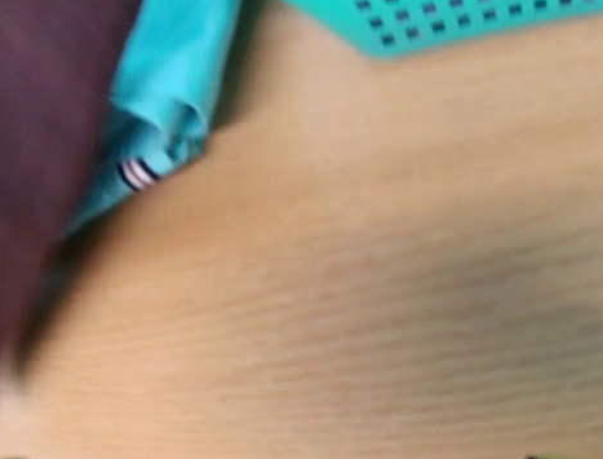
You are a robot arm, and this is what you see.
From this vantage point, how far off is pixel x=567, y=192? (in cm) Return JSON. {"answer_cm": 16.8}
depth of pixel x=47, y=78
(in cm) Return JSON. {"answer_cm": 20.7}
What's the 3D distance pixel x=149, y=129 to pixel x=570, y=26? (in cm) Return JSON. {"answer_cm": 18.5}
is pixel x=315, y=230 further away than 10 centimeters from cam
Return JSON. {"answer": true}
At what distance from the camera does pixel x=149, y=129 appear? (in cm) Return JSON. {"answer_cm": 23.0}
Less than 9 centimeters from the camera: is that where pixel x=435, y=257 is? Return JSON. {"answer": false}
